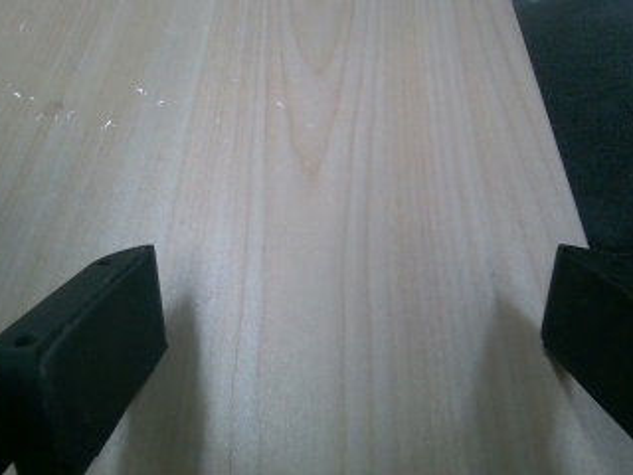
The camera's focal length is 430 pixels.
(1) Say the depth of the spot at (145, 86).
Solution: 13.7cm.
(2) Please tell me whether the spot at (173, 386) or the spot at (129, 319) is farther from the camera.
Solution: The spot at (173, 386).
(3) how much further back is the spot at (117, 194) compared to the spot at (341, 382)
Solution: 2.1cm.
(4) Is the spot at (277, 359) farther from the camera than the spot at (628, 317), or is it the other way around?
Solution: The spot at (277, 359).
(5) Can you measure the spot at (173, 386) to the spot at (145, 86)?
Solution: 9.5cm.
